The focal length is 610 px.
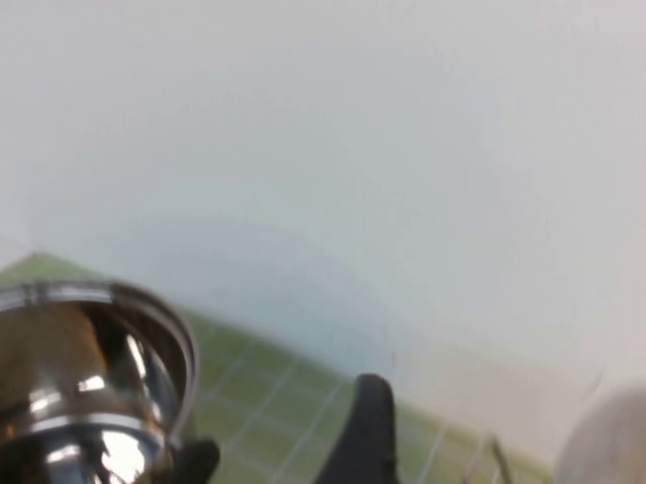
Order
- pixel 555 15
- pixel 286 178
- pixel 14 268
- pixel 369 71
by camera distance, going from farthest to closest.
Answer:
pixel 14 268 > pixel 286 178 > pixel 369 71 > pixel 555 15

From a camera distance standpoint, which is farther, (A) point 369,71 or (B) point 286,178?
(B) point 286,178

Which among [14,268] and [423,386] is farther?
[14,268]

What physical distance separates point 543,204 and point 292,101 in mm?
185

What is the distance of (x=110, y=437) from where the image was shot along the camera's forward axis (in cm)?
46.0

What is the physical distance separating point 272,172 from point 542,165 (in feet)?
0.667

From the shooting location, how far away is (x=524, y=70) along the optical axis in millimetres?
354

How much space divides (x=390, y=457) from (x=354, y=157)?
14.38 inches

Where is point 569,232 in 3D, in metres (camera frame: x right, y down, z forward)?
(0.157, -0.014, 0.388)

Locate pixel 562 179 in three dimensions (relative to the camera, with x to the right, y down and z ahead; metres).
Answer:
(0.146, -0.046, 0.374)

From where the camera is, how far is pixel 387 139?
0.418 m

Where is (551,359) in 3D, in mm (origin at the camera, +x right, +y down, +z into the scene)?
(166, 75, 445)

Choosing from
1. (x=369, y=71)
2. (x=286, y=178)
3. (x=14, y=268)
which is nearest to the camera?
(x=369, y=71)

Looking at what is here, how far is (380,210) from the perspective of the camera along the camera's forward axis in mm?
452

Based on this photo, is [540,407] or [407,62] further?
[540,407]

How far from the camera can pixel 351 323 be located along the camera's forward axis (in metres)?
0.527

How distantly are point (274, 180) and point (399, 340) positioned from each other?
16.7cm

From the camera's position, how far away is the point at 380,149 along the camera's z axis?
0.425 m

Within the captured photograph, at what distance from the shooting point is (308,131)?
44.4cm

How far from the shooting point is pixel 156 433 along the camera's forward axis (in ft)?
1.500

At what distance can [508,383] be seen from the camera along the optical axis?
0.475 meters

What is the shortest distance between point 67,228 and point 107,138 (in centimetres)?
15.1
